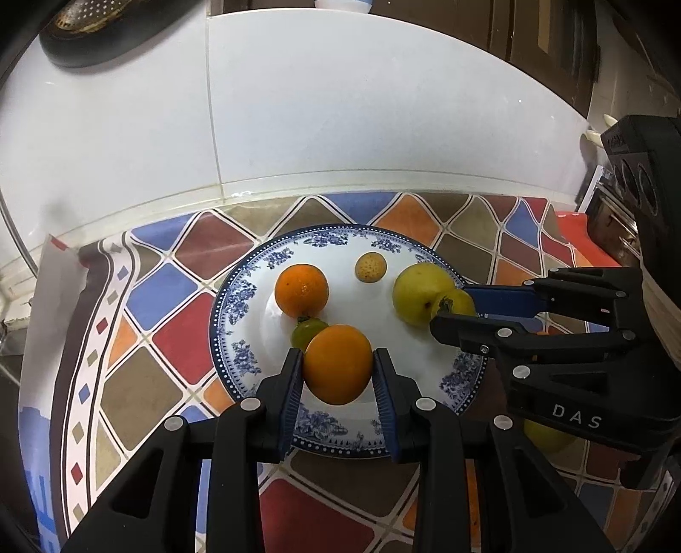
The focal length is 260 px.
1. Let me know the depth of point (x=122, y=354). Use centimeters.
16.2 cm
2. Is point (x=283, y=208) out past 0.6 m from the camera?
No
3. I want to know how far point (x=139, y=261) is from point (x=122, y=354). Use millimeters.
119 mm
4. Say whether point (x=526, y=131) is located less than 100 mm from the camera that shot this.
No
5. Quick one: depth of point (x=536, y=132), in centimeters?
26.8 cm
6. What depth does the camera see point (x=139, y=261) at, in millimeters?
233 mm
